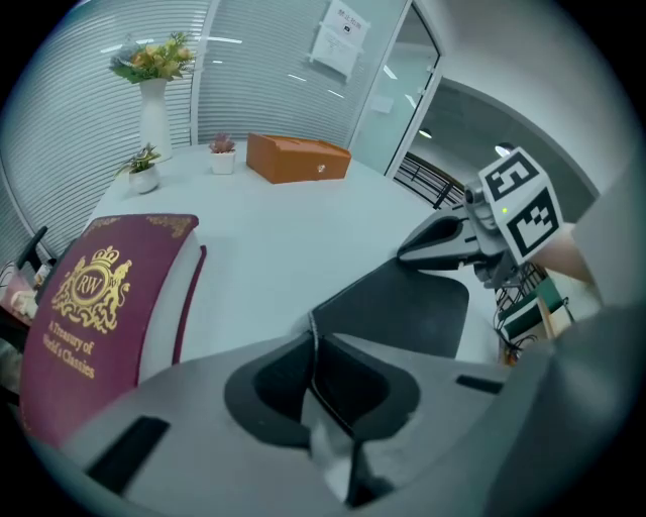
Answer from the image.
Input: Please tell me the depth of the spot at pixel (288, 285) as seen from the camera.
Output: That's 14.2 centimetres.
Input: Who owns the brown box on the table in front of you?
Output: I can't tell from the photo who owns the brown box.
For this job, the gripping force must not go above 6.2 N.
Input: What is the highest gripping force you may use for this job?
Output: 6.2 N
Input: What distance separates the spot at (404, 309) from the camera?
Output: Depth: 15.1 centimetres.
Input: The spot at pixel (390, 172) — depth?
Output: Maybe 178.0 centimetres.
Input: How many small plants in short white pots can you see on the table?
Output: There are two small plants in short white pots.
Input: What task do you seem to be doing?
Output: Handling a dark, flat item with two grippers
